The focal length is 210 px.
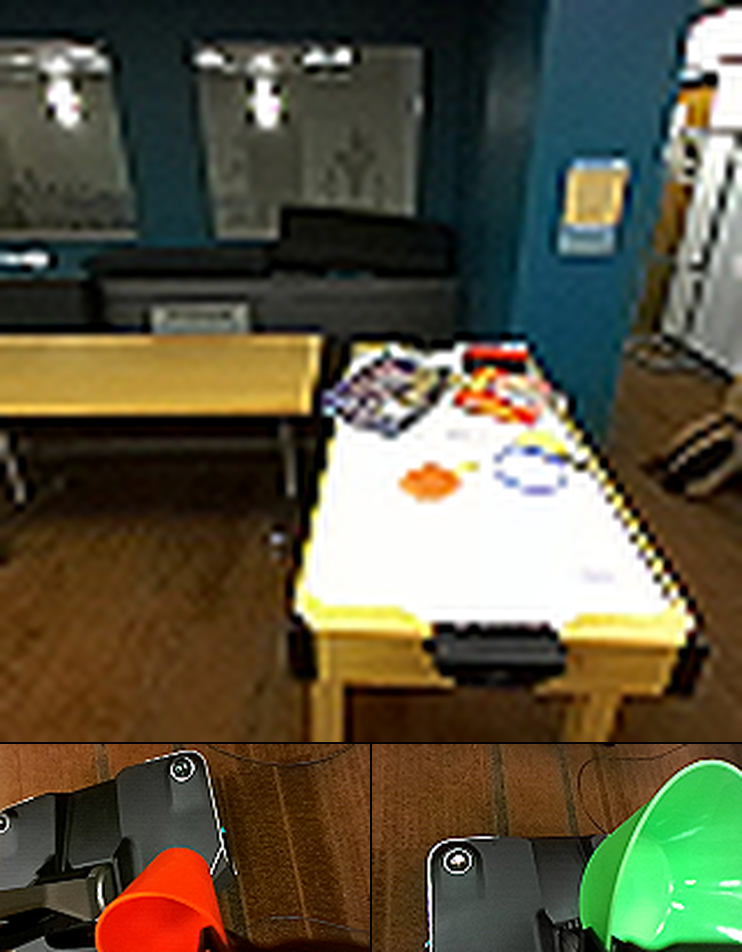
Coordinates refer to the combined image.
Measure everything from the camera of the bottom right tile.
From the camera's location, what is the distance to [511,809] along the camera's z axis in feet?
2.783

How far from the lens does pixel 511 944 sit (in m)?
0.444

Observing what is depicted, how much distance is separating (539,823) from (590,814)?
0.938 ft

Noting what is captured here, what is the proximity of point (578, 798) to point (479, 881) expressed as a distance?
0.704 m

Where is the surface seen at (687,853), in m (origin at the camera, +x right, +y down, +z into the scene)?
(0.111, 0.005, 0.177)

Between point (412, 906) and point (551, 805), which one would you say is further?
point (551, 805)

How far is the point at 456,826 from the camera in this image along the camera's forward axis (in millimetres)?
736

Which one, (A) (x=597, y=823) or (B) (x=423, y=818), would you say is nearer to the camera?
(B) (x=423, y=818)

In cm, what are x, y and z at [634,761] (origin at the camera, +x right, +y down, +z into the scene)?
(47.9, -53.8, 129.4)

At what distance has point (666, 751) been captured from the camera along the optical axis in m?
1.499

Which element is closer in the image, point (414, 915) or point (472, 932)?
point (472, 932)

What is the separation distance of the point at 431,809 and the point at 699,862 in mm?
779

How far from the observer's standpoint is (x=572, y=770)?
1.046 m

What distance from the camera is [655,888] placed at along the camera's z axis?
0.588ft

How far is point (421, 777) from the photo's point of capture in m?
0.724

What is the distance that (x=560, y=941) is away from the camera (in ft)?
1.465

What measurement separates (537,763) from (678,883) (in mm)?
904
